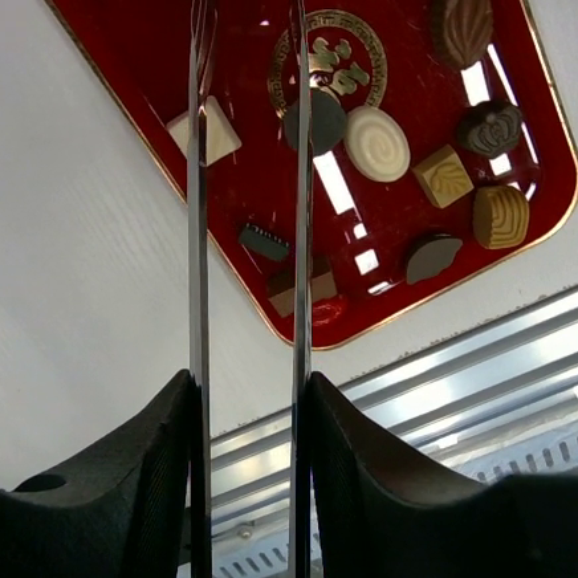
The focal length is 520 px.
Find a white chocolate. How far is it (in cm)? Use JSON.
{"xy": [375, 139], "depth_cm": 24.0}
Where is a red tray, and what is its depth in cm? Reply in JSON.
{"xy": [134, 43], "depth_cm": 23.0}
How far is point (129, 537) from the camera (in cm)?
6.3
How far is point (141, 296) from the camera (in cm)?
28.9
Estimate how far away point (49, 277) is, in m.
0.28
